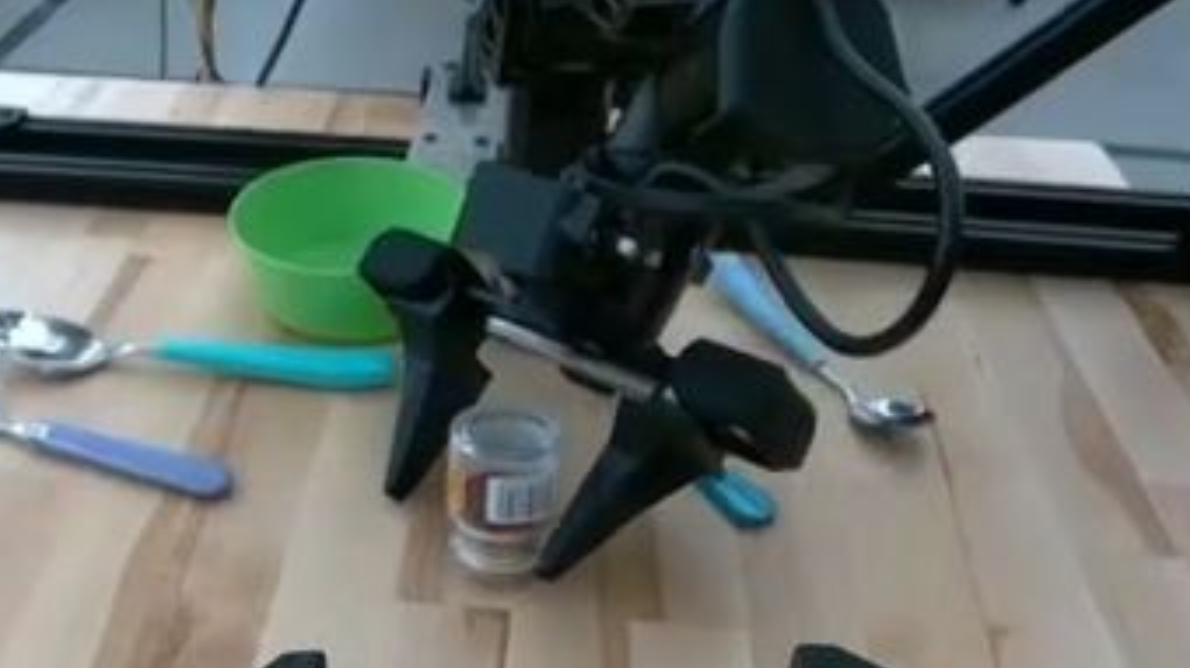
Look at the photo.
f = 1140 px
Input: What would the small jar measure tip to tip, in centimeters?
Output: around 6.0 centimetres
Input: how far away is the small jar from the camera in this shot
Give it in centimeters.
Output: around 40.1 centimetres
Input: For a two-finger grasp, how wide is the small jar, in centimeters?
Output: around 3.7 centimetres
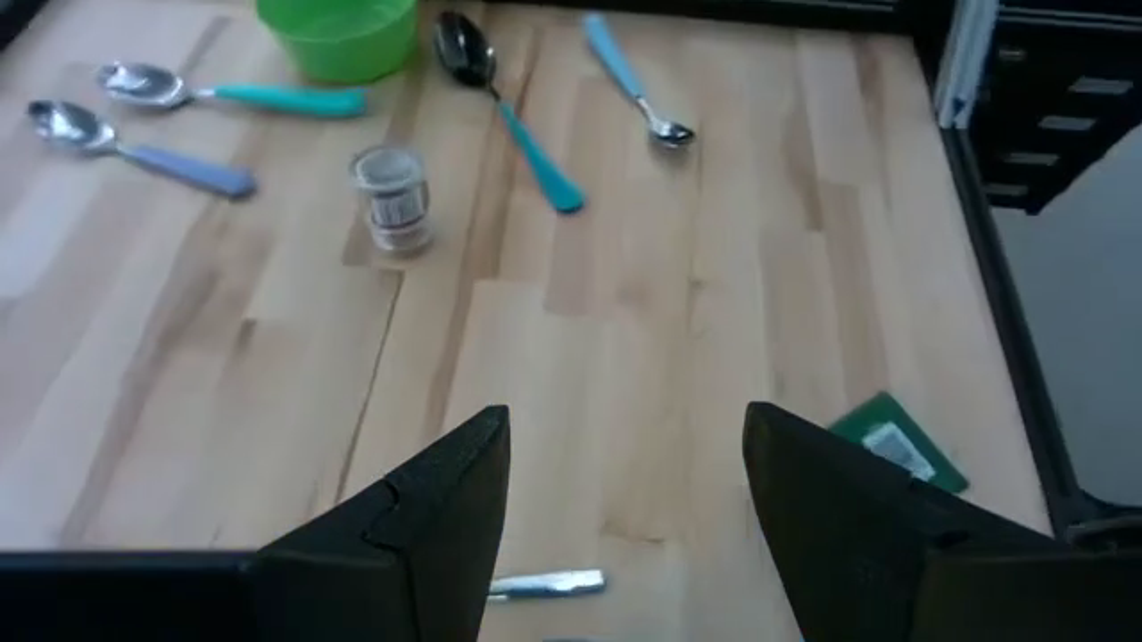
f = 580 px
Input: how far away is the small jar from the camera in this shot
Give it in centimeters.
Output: around 32.3 centimetres
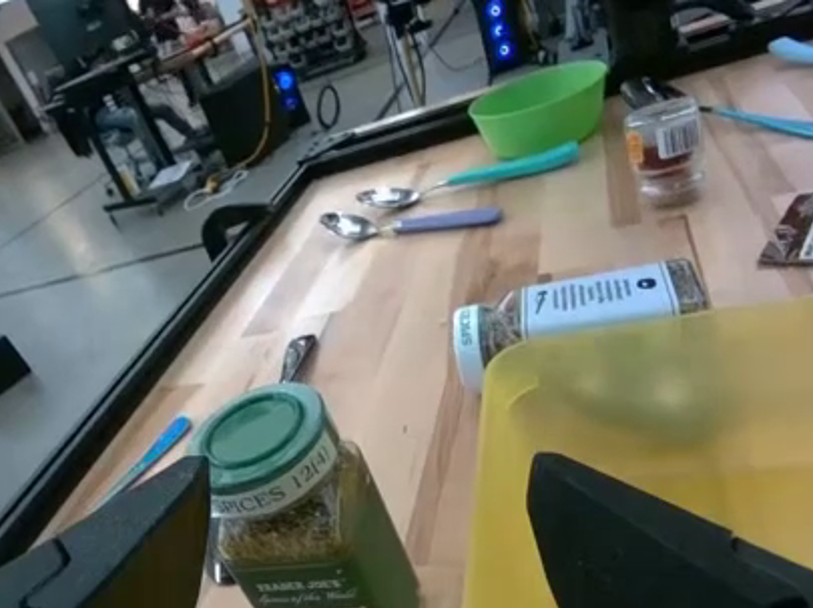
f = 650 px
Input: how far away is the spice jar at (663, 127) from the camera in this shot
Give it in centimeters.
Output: around 38.9 centimetres
